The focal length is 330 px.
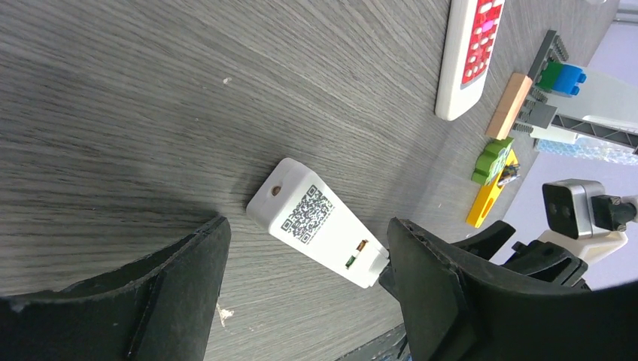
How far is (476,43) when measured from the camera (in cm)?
22.2

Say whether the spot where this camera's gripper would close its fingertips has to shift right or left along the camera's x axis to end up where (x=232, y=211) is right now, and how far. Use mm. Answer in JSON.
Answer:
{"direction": "left", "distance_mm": 37}

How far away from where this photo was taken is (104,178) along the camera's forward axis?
106 mm

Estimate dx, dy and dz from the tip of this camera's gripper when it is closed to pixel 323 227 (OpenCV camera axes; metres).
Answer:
(0.006, 0.007, 0.025)

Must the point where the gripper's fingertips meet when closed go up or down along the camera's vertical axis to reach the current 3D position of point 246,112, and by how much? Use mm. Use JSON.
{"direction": "up", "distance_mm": 47}

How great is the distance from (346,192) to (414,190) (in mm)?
111

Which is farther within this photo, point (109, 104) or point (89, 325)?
point (109, 104)

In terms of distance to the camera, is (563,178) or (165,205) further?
(563,178)

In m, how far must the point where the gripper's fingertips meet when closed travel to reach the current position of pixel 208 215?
0.046

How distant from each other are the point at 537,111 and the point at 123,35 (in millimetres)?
527

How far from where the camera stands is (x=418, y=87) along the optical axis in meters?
0.228

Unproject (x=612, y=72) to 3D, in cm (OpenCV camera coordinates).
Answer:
(66.9, -24.7, 73.3)

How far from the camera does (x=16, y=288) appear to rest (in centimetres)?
10.1

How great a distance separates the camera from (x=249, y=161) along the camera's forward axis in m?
0.147

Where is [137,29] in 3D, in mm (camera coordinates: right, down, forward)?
(-54, -45, 95)

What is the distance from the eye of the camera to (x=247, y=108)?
5.30 inches

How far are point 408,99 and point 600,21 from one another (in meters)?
0.662

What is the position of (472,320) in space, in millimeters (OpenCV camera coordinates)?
(36, 32, 75)

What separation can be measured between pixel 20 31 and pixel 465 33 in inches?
8.83

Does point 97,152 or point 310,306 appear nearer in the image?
point 97,152

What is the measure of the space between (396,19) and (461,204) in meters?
0.328

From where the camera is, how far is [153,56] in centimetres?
10.1

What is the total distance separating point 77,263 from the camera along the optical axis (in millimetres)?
111

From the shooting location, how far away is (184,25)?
104mm

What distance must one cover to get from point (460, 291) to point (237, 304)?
0.139 meters

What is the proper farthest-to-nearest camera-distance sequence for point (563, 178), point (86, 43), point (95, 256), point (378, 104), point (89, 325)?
point (563, 178) > point (378, 104) > point (95, 256) > point (86, 43) > point (89, 325)

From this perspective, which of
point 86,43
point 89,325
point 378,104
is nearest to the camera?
point 89,325
